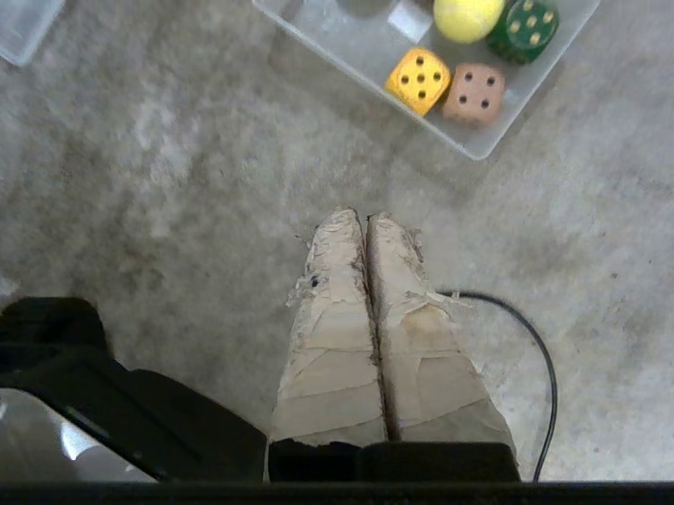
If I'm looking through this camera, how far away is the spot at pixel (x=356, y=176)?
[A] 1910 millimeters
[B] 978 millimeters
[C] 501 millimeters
C

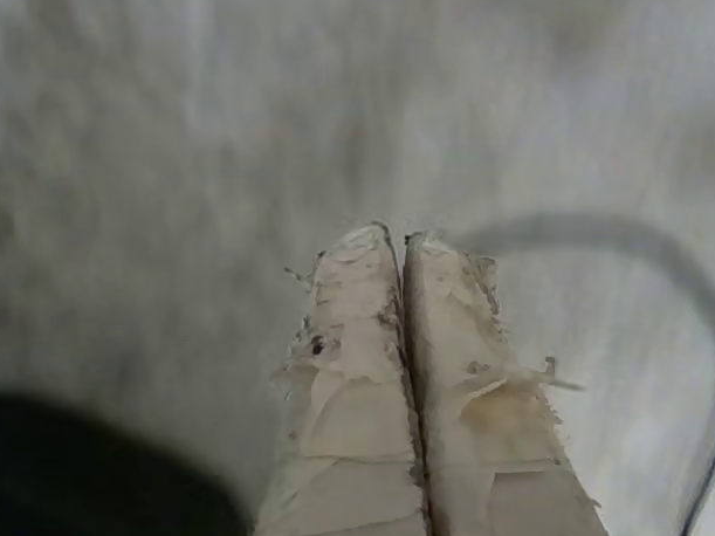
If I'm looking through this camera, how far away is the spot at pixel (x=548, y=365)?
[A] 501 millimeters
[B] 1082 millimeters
A

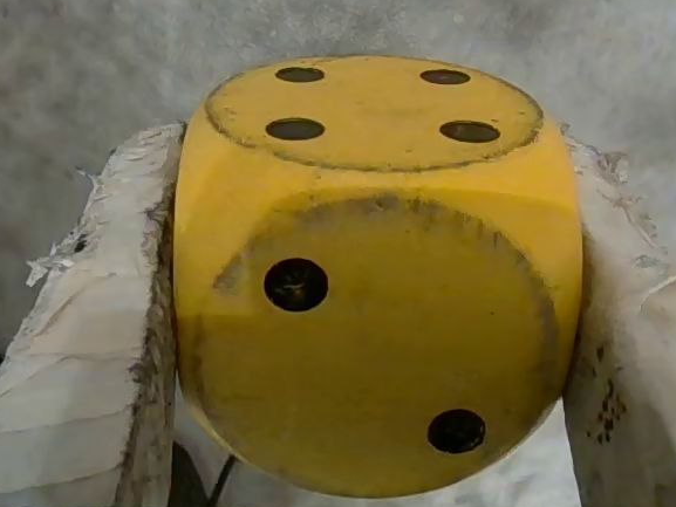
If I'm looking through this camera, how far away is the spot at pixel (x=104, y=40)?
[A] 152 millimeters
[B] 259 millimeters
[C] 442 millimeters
C

